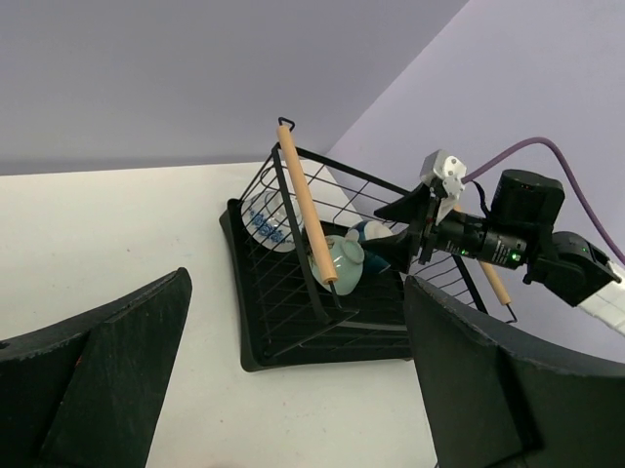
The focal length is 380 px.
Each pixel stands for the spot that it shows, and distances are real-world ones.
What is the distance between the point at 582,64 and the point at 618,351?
1.813ft

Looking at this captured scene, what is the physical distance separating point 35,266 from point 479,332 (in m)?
0.528

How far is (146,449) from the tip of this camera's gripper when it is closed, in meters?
0.073

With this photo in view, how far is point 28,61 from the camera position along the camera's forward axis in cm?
41.2

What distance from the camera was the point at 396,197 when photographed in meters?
0.949

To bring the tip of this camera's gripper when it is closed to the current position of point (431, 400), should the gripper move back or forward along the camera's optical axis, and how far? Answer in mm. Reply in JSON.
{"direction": "back", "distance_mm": 35}

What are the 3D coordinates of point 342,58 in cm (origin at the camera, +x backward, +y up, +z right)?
(-72.0, 33.6, 5.9)

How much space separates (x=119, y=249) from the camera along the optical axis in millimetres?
539

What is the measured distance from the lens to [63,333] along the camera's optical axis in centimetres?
8.4

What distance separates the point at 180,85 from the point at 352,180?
55.3 centimetres

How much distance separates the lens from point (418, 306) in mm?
129

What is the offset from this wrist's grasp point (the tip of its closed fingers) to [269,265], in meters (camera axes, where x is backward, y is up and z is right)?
(-0.496, -0.032, -0.065)

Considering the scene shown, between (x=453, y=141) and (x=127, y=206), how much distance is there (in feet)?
2.220

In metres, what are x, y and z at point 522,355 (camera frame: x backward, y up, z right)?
(-0.072, -0.023, 0.041)

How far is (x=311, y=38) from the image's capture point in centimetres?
62.4

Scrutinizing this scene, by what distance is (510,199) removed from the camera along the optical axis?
421 mm

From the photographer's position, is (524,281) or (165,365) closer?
(165,365)

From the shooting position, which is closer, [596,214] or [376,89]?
[596,214]

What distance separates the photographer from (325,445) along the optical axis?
22.23 inches

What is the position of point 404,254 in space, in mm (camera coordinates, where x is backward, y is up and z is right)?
(-513, -25, 125)

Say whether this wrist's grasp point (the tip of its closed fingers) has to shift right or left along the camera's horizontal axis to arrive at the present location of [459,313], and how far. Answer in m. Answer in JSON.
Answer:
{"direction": "right", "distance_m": 0.045}

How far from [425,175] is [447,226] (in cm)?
8.6

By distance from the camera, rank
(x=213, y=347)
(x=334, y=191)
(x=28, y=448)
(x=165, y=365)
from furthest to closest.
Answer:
(x=334, y=191) → (x=213, y=347) → (x=165, y=365) → (x=28, y=448)

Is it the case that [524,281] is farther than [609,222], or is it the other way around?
[609,222]

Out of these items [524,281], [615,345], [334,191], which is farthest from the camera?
[334,191]

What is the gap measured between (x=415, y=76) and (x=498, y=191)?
0.540 metres

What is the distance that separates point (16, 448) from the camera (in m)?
0.067
